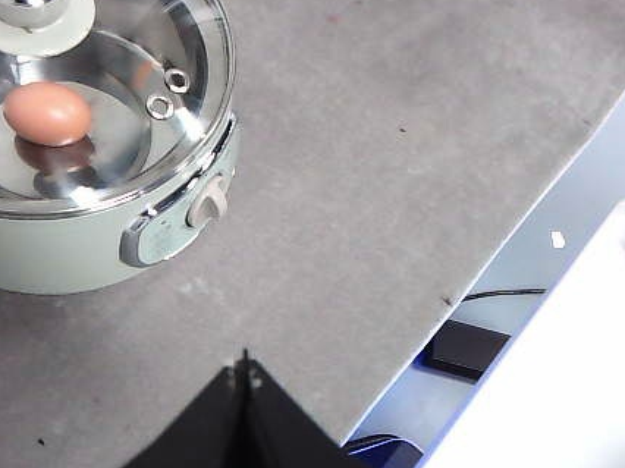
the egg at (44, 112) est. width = 5.6 centimeters
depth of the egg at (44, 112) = 44.0 centimeters
